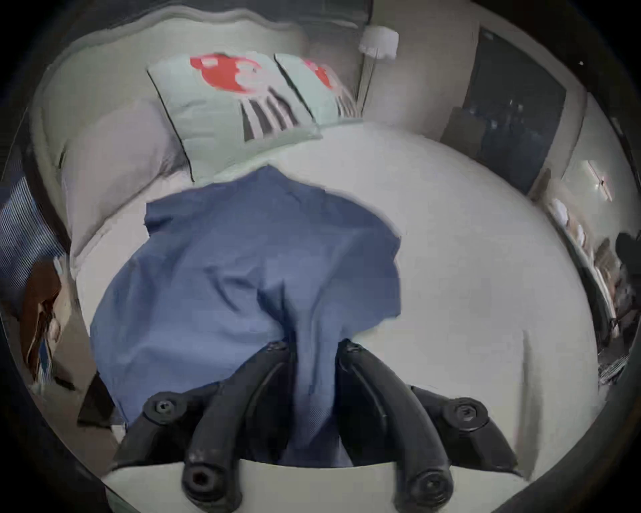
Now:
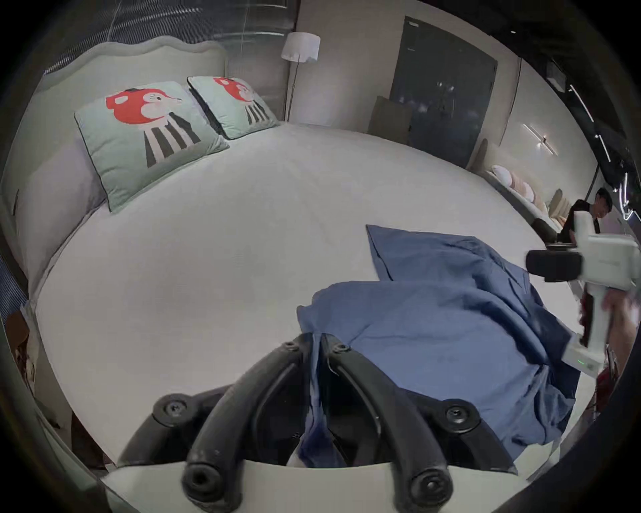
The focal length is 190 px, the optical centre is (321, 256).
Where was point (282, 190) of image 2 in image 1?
[401, 203]
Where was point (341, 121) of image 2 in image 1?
[413, 125]
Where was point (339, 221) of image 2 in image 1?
[455, 250]
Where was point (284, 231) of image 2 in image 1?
[415, 251]
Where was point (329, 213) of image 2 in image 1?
[446, 239]
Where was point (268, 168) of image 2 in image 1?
[377, 172]
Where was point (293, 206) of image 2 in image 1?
[416, 224]
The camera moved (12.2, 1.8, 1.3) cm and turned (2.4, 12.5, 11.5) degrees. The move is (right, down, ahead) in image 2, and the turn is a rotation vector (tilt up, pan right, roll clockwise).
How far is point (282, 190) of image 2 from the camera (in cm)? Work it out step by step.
Same point in image 1: (401, 203)
Lens distortion: too large to triangulate
Estimated depth: about 32.8 cm
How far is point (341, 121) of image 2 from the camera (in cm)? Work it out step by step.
Same point in image 1: (413, 125)
Lens distortion: too large to triangulate
Estimated depth: about 211.8 cm
